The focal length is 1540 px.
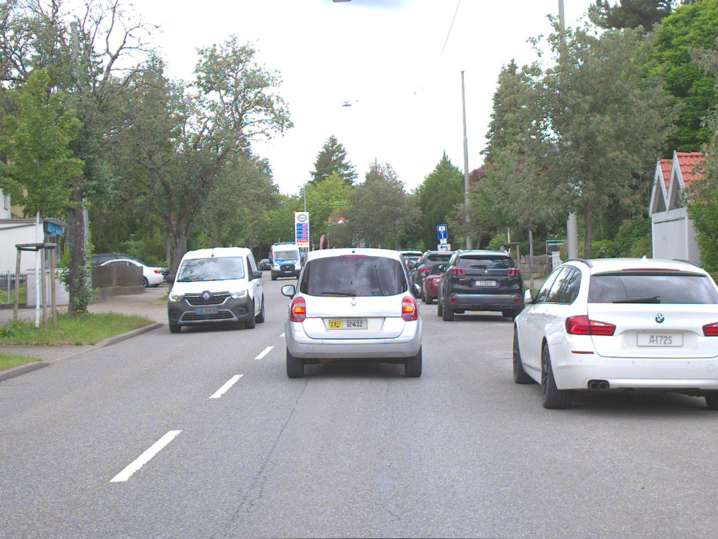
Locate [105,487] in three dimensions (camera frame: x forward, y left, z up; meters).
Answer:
(10.46, 1.72, -1.47)

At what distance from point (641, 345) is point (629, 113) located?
20.6m

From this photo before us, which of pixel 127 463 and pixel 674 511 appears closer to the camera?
pixel 674 511

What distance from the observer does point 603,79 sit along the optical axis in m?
33.6

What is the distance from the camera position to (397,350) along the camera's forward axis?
17639 mm

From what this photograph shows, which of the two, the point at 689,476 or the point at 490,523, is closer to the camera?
the point at 490,523

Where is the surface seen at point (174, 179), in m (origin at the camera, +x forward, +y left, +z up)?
(51.04, 6.13, 2.96)

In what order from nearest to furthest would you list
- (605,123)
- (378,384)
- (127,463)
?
(127,463)
(378,384)
(605,123)

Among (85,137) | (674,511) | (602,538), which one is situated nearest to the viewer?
(602,538)

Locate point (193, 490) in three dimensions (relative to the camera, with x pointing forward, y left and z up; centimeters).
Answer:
(1027, 110, -146)

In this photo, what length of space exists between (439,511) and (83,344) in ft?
65.3

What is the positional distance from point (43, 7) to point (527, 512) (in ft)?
90.0

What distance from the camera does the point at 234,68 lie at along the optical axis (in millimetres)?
52487

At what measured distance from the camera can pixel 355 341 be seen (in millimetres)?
17617

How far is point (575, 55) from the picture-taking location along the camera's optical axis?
3344cm

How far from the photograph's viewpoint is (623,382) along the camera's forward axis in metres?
13.9

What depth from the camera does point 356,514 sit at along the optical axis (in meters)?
8.95

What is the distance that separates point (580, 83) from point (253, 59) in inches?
884

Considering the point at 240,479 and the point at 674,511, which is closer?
the point at 674,511

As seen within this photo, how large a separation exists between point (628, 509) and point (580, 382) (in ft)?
16.5

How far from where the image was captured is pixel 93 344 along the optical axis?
92.5ft

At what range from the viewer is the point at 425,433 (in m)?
13.2

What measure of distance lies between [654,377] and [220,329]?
65.8ft
